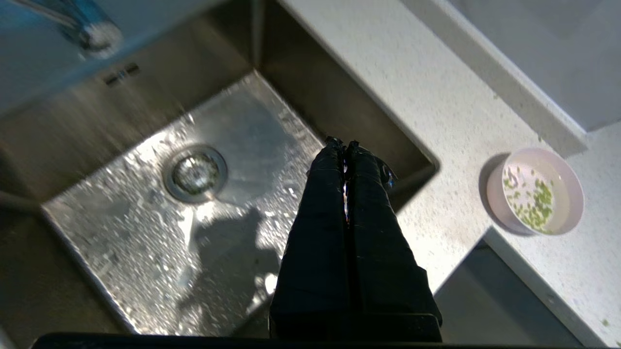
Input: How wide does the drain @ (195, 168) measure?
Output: The span of the drain @ (195, 168) from edge to edge is 12 cm.
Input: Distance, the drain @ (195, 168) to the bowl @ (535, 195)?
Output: The segment joining the drain @ (195, 168) and the bowl @ (535, 195) has a length of 57 cm.
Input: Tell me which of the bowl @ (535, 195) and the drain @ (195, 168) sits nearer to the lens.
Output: Of the bowl @ (535, 195) and the drain @ (195, 168), the lower depth value goes to the bowl.
